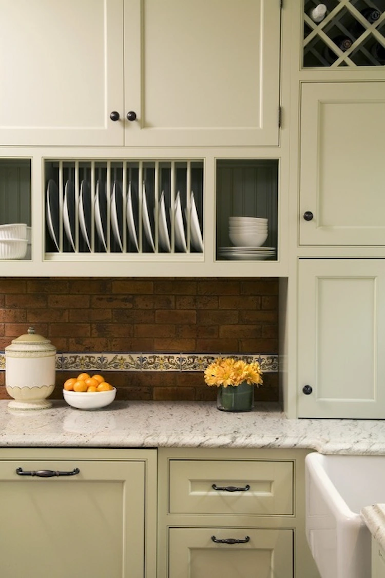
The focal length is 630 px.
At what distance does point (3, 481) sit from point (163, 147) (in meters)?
1.22

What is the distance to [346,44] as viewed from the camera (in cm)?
221

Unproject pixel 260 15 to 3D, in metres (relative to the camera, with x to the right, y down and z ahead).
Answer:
(0.23, -0.94, 2.18)

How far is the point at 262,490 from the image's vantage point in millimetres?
2010

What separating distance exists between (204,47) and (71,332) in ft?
3.96

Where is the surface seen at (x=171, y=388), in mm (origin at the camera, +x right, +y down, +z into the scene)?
(-84, 403, 2566)

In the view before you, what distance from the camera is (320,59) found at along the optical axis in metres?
2.27

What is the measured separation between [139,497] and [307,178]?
46.9 inches

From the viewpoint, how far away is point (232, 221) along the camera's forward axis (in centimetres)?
229

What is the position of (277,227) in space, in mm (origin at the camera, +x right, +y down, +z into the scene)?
(307, -219, 2275)

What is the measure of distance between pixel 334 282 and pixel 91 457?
1.00 m

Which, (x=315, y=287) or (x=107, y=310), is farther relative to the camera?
(x=107, y=310)

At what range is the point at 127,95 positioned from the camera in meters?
2.18

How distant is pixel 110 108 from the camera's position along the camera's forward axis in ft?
7.18

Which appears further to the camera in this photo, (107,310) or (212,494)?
(107,310)

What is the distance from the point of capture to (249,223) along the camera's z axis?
228 cm

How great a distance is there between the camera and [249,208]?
2535 mm

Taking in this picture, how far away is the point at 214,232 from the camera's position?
223 cm

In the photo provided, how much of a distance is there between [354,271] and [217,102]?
0.75 meters

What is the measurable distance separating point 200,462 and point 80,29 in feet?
4.97
